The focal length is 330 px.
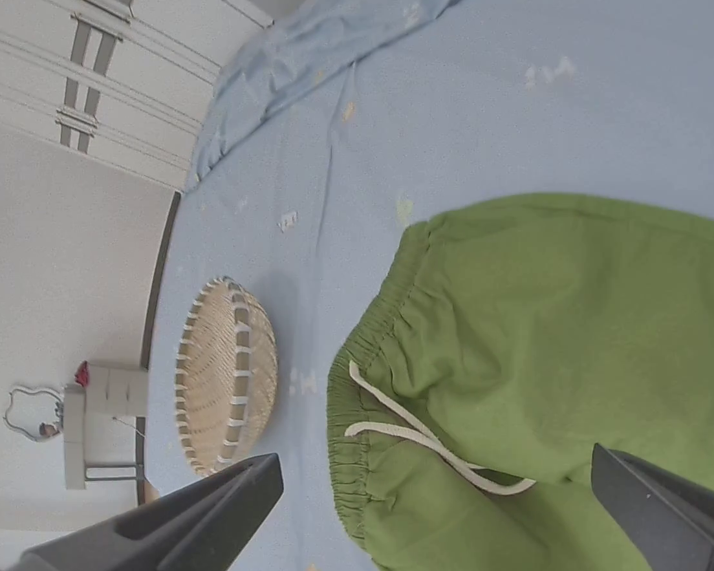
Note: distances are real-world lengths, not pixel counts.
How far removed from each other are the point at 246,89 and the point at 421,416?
0.80m

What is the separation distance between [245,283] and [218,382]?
0.17 m

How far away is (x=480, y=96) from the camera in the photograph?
307 millimetres

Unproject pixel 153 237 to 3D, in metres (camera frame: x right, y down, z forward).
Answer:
(-1.855, -0.435, 2.876)

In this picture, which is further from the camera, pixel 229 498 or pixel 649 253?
pixel 649 253

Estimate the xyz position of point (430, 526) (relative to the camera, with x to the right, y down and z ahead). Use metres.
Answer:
(0.040, 0.152, 0.178)

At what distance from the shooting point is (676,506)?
3.8 cm

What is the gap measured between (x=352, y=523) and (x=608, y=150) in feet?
1.14

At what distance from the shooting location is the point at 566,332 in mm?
172

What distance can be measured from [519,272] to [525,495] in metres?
0.16

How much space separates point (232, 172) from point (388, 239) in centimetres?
61.8

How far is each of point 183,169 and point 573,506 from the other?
2.30 meters

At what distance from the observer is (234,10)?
0.94m

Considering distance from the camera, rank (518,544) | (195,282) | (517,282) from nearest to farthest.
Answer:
(518,544) < (517,282) < (195,282)

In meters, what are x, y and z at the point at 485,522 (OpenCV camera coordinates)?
(0.074, 0.148, 0.170)

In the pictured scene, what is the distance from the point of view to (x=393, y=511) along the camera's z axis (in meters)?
0.20

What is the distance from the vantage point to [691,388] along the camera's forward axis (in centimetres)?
11.4

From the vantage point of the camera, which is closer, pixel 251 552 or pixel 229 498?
pixel 229 498

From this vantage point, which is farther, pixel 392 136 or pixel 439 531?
pixel 392 136

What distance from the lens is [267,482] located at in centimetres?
8.5

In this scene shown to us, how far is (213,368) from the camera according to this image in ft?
1.87

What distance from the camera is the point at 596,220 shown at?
195 mm

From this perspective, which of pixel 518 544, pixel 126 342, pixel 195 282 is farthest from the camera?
pixel 126 342
